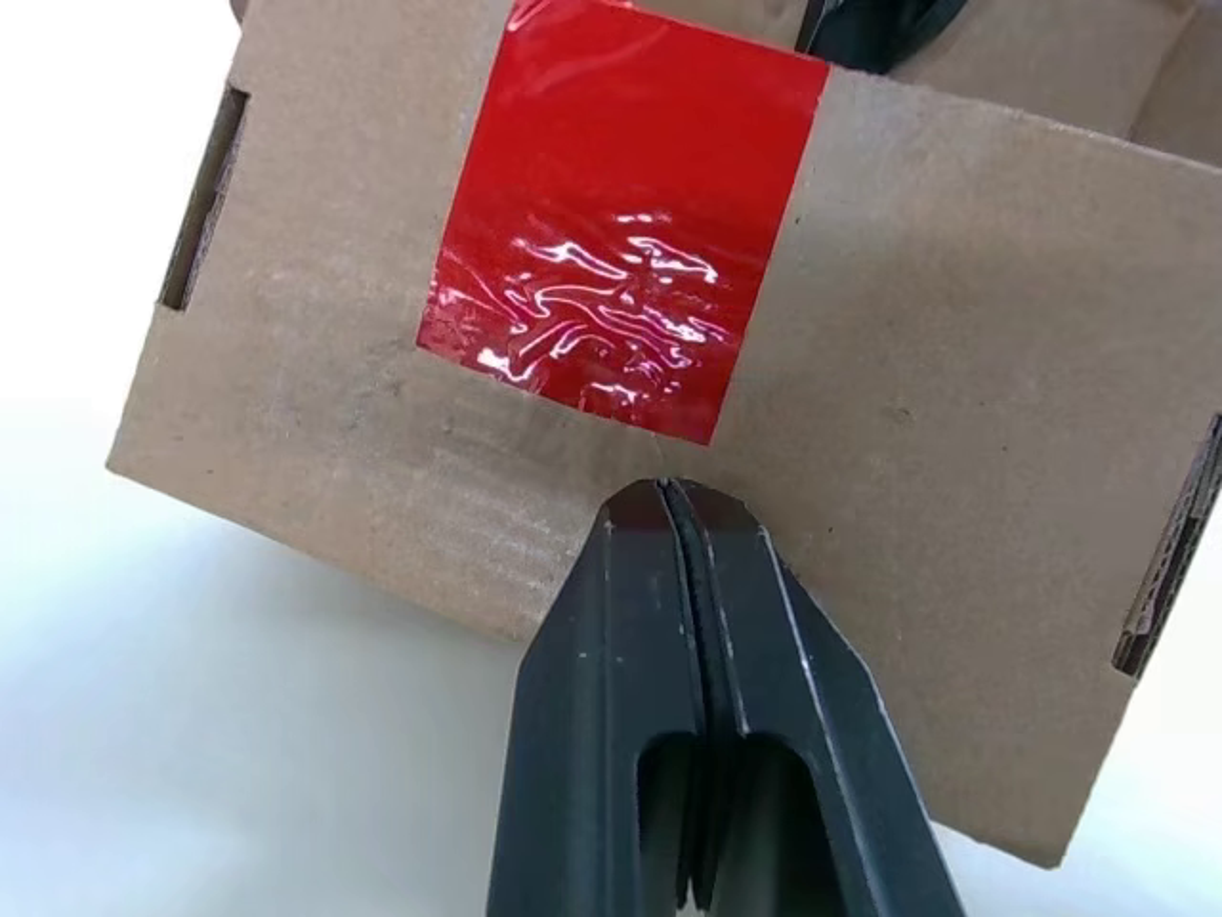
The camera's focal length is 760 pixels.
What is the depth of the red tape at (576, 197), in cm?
10.2
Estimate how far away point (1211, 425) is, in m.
0.09
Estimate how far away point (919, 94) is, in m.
0.09
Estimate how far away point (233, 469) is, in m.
0.10
